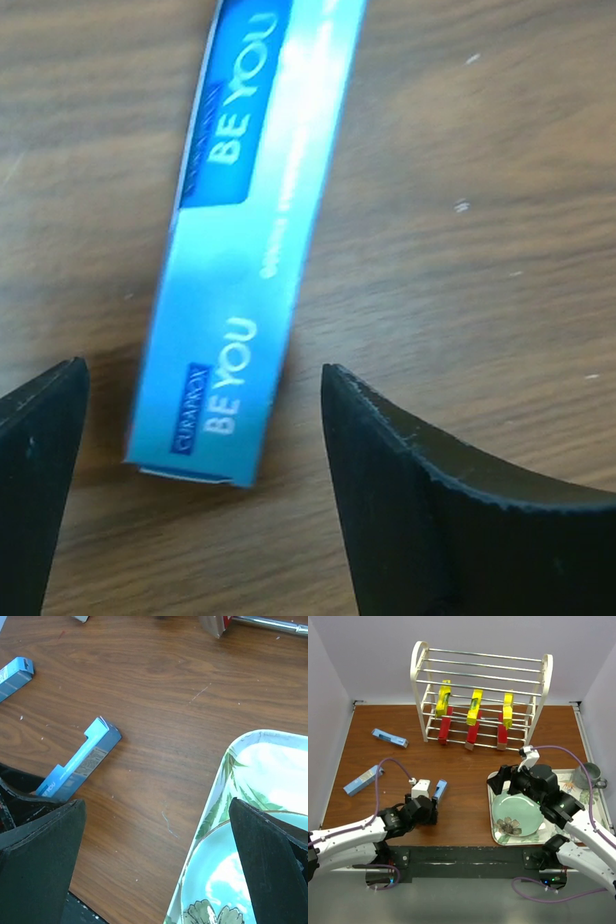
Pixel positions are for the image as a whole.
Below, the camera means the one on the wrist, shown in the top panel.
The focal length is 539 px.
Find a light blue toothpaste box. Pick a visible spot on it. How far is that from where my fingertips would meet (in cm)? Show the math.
Where the fingertips would meet: at (202, 378), depth ≈ 14.8 cm
Light blue toothpaste box: at (230, 272), depth ≈ 12.8 cm
Forward = object depth - fingertip depth = 12.8 - 14.8 = -2.0 cm
Right of the fingertips ≈ 0.8 cm
Down from the fingertips ≈ -2.9 cm
Straight-line distance = √(forward² + right² + down²) = √((-2.0)² + 0.8² + (-2.9)²) = 3.6 cm
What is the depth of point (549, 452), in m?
0.186
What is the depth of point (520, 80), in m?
0.173
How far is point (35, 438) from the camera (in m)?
0.109
